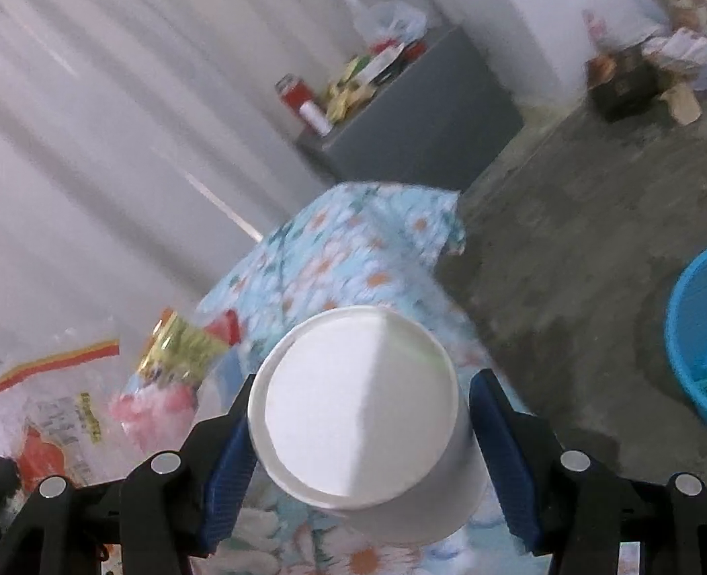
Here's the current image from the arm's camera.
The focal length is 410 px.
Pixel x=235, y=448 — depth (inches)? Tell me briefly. From the lens, pixel x=235, y=448 is about 3.4 inches away.
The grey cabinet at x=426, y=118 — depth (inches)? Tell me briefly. From the lens, the grey cabinet at x=426, y=118 is about 40.9 inches away.
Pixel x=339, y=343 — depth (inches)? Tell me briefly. From the lens, pixel x=339, y=343 is about 4.2 inches away.
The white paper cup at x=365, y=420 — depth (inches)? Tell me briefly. From the lens, the white paper cup at x=365, y=420 is about 3.7 inches away.
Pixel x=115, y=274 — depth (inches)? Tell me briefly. From the lens, pixel x=115, y=274 is about 47.4 inches away.
